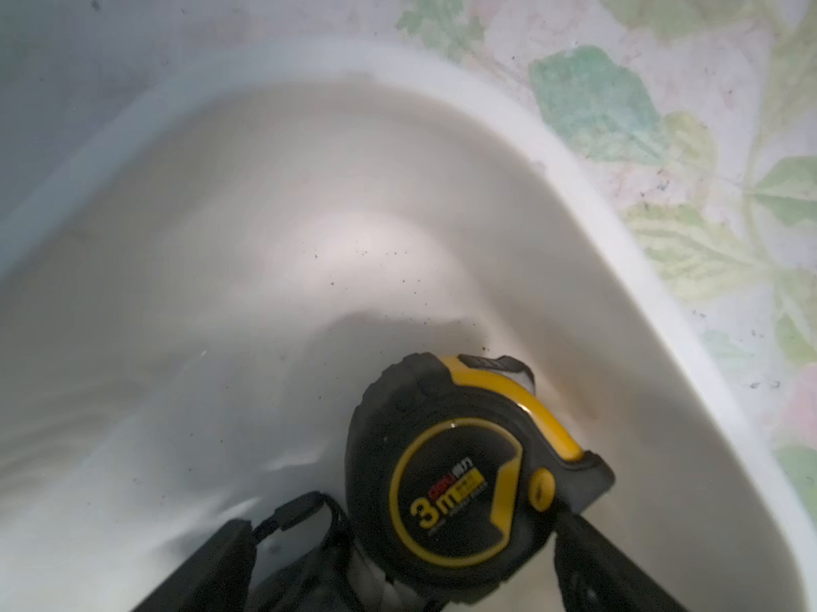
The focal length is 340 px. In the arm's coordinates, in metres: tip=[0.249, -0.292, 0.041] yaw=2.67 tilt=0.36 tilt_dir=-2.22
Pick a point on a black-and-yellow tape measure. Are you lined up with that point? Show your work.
Black-and-yellow tape measure: pixel (469, 470)
Where the gripper would land: (402, 522)
Offset right in the picture: about 0.016 m
Offset up in the picture: about 0.017 m
Picture right, in the arm's axes = (cos(yaw), sin(yaw)) = (cos(2.67), sin(2.67)) = (-0.891, 0.454)
Picture up, in the arm's axes = (-sin(yaw), cos(yaw)) = (-0.454, -0.891)
Move = offset right * picture right + offset up * picture up = 0.016 * (-0.891, 0.454) + 0.017 * (-0.454, -0.891) = (-0.022, -0.008) m
Goal = tip + move = (0.249, -0.292) + (-0.022, -0.008) = (0.227, -0.300) m
Distance to move = sqrt((-0.022)^2 + (-0.008)^2) = 0.023 m
Lined up (within 0.02 m)? 0.023 >= 0.02, so no
